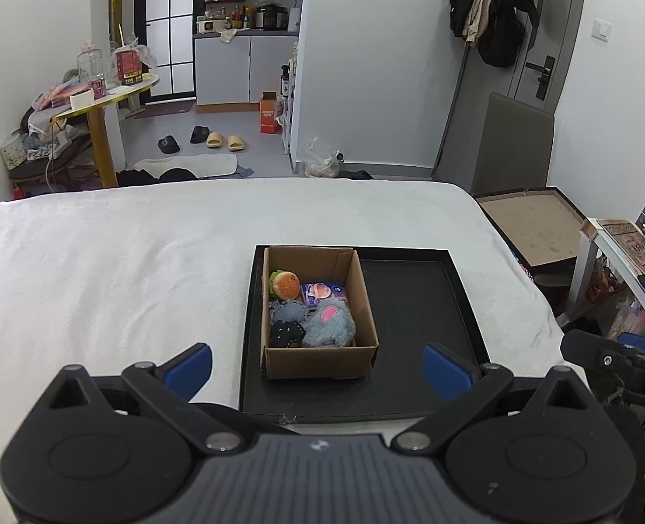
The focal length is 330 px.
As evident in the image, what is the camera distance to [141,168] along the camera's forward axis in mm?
1757

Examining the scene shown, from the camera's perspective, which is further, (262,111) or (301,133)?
(262,111)

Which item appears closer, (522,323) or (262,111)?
(522,323)

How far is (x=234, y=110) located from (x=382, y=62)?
1636mm

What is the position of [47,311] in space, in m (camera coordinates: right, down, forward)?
(-0.577, 0.102, 0.496)

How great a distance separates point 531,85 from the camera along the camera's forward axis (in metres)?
1.075

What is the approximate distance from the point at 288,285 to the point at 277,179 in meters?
0.479

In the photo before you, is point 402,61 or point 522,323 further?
point 402,61

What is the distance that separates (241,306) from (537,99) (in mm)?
1436

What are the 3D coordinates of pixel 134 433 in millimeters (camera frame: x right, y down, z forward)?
(-40, 36, 53)

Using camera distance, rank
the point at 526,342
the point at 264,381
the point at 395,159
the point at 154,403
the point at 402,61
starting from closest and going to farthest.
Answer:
1. the point at 154,403
2. the point at 264,381
3. the point at 526,342
4. the point at 402,61
5. the point at 395,159

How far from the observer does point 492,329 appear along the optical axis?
58.5 cm

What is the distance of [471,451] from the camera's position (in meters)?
0.052

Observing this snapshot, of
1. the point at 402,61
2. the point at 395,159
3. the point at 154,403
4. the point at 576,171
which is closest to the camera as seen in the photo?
the point at 154,403

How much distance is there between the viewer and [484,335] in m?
0.573

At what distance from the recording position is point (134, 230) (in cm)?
71.2

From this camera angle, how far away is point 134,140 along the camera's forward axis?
85.77 inches

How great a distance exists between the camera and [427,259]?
70.7cm

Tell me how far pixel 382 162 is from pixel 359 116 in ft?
1.189

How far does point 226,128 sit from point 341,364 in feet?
7.909

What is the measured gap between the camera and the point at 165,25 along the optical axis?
2.287m

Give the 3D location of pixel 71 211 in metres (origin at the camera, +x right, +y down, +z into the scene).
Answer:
(-0.743, -0.155, 0.742)

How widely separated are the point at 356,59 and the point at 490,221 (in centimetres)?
122.1
